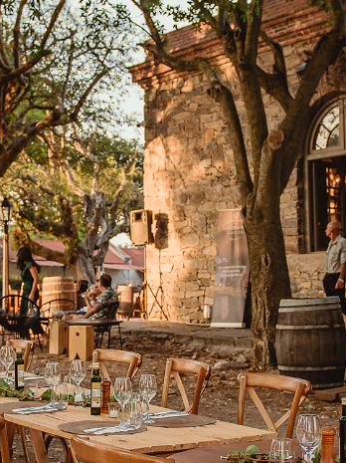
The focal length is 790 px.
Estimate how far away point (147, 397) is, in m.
3.311
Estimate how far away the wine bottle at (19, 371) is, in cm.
405.1
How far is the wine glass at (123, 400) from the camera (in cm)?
324.4
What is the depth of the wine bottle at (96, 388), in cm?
336.7
